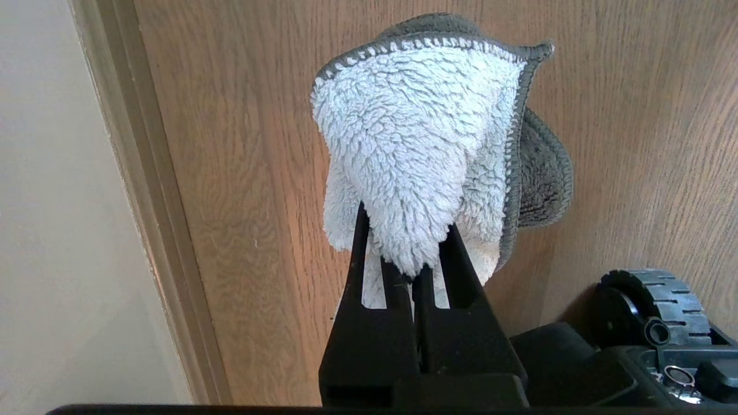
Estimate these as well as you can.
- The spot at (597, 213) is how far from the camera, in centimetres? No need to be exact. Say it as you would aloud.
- forty-nine centimetres
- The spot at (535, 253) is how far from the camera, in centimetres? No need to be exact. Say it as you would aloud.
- fifty-two centimetres
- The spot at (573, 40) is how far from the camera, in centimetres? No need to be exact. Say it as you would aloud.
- forty-one centimetres
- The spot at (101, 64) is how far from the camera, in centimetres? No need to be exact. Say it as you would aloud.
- thirty-six centimetres
